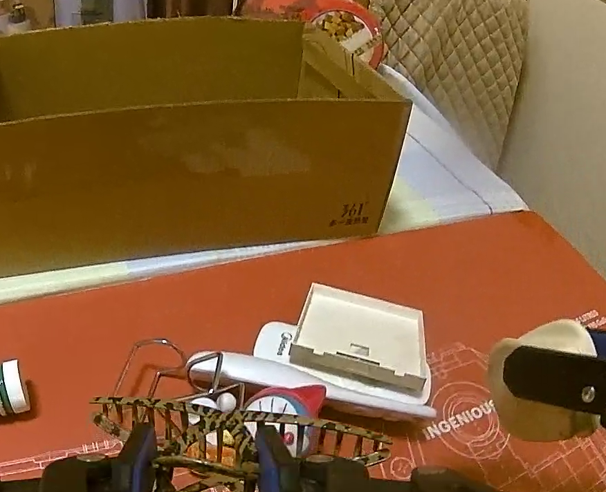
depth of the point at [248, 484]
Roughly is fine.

5 inches

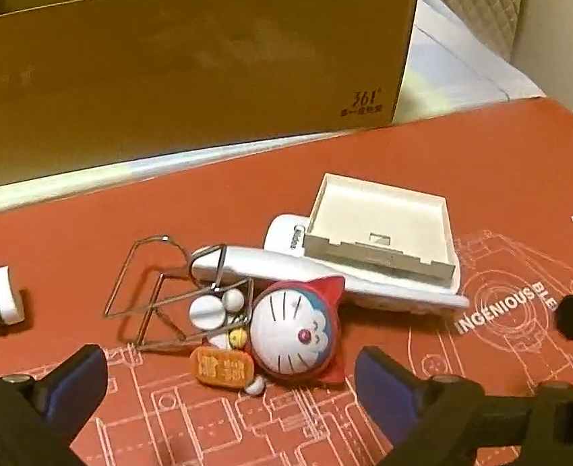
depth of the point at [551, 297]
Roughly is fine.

12 inches

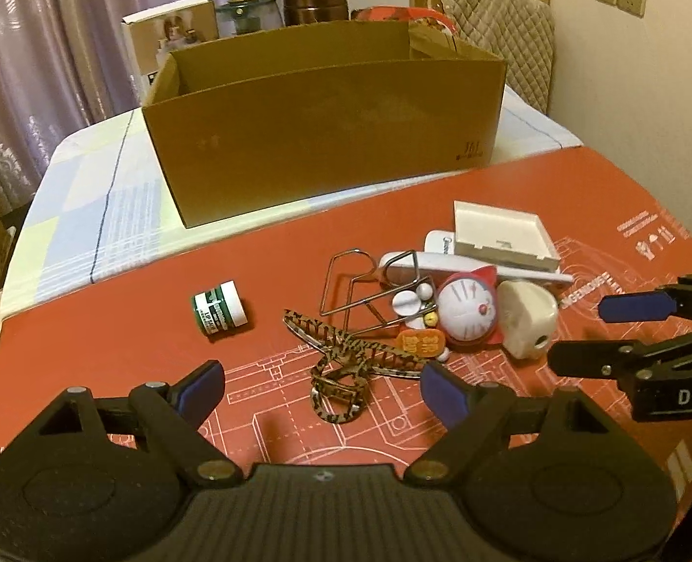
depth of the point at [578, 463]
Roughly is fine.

2 inches

